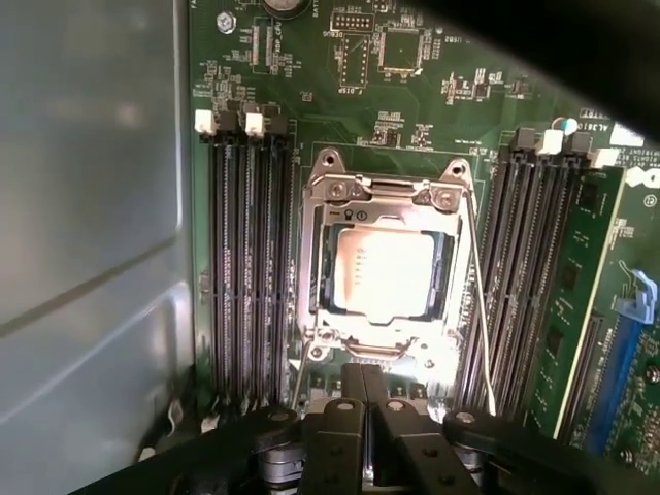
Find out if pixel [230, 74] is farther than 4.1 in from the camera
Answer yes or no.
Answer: Yes.
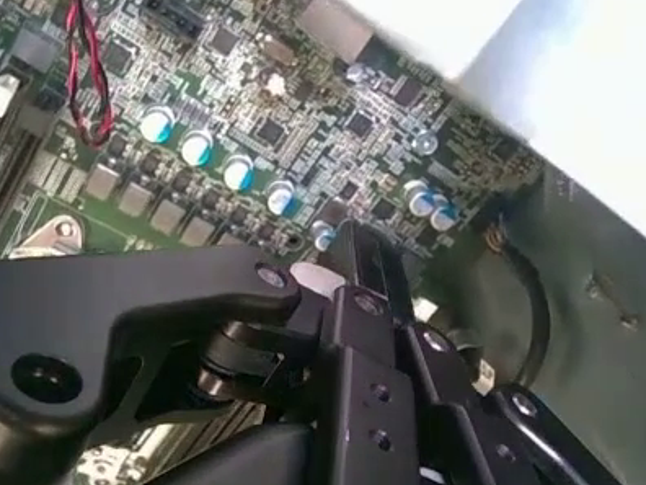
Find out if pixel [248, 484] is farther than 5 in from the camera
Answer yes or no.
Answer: No.
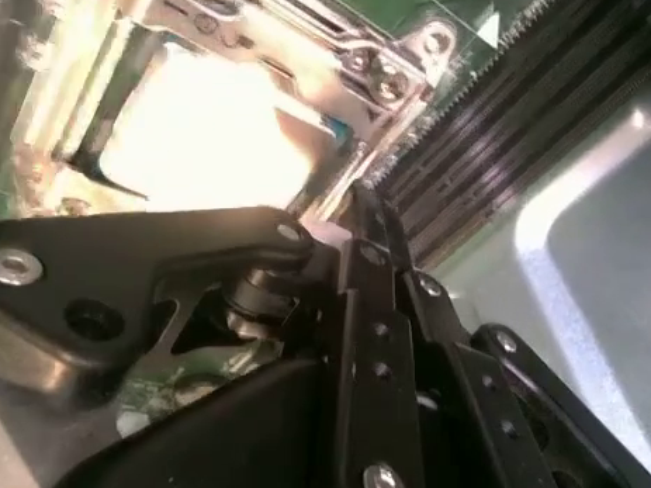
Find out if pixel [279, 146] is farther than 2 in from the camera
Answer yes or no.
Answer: Yes.
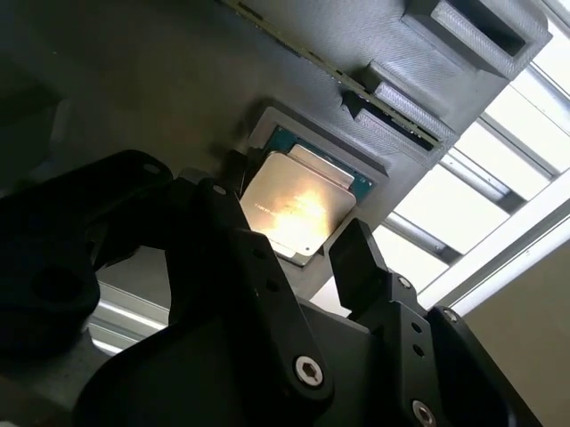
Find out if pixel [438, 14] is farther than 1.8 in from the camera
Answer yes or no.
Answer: Yes.
